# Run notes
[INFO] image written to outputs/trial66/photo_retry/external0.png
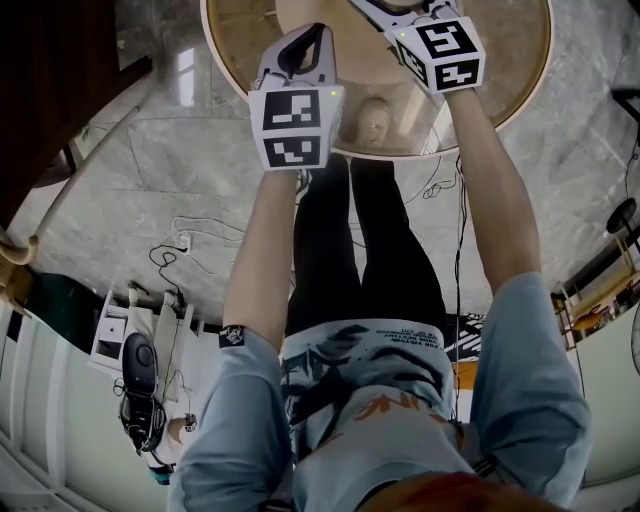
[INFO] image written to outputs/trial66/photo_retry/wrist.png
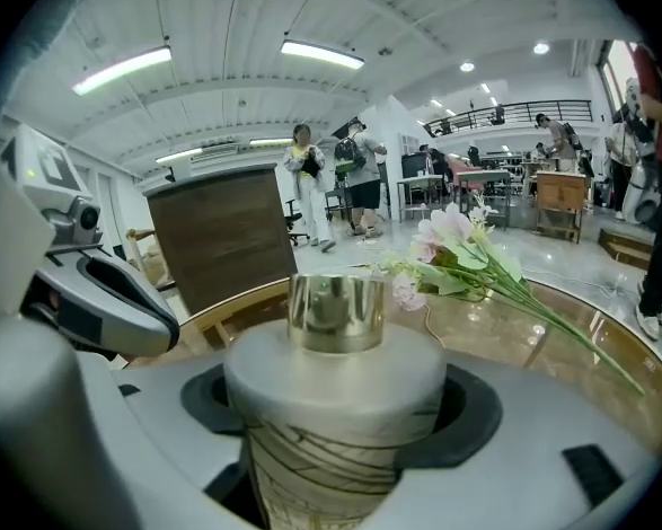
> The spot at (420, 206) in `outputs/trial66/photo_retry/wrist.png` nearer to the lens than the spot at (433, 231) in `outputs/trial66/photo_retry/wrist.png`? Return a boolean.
False
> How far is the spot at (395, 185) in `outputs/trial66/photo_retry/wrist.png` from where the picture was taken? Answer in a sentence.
The spot at (395, 185) in `outputs/trial66/photo_retry/wrist.png` sits 297.9 cm from the camera.
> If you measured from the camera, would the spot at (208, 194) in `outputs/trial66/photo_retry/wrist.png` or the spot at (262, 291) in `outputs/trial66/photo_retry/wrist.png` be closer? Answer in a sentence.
The nearer to the camera, of the spot at (208, 194) in `outputs/trial66/photo_retry/wrist.png` and the spot at (262, 291) in `outputs/trial66/photo_retry/wrist.png`, is the spot at (262, 291) in `outputs/trial66/photo_retry/wrist.png`.
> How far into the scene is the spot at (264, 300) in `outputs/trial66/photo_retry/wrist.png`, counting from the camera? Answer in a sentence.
The camera is separated from the spot at (264, 300) in `outputs/trial66/photo_retry/wrist.png` by 29.6 cm.
